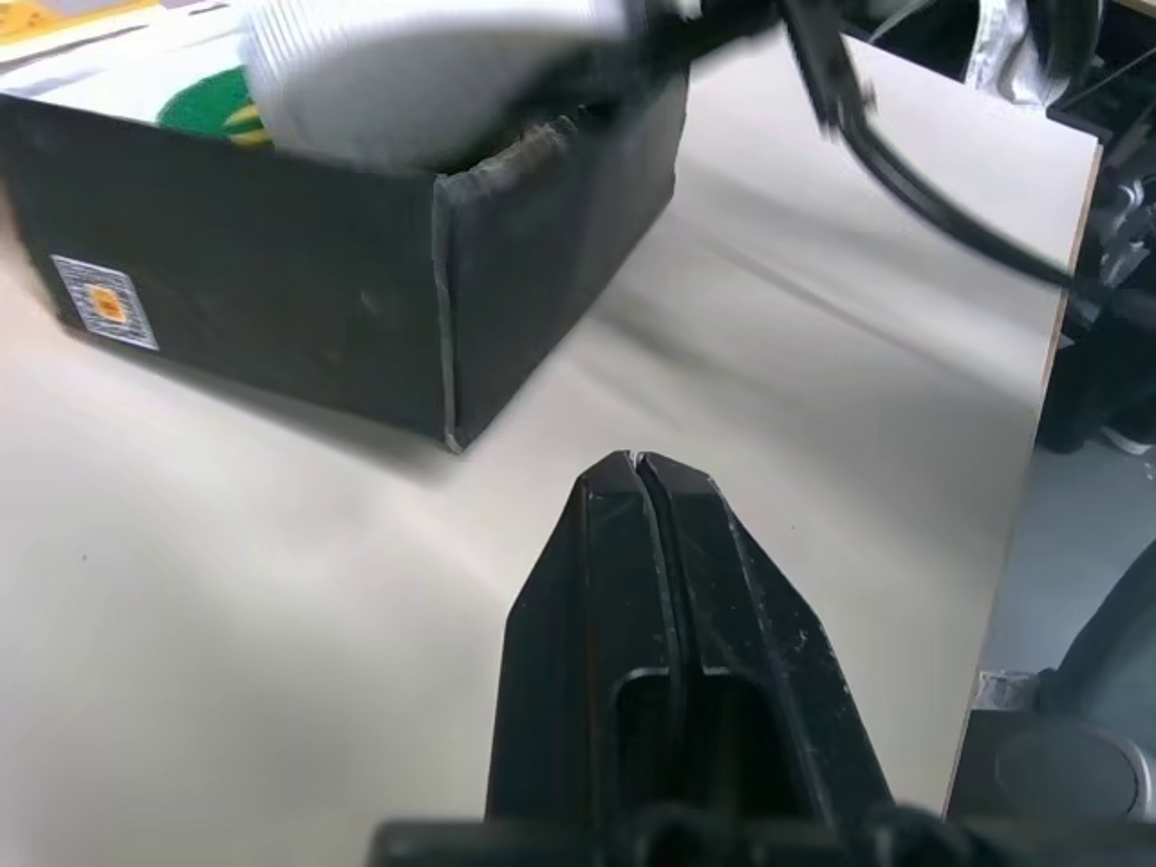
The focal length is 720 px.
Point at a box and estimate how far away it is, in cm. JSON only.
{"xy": [400, 298], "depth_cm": 16.7}
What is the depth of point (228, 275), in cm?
17.6
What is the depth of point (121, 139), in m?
0.158
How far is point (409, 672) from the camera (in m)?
0.161
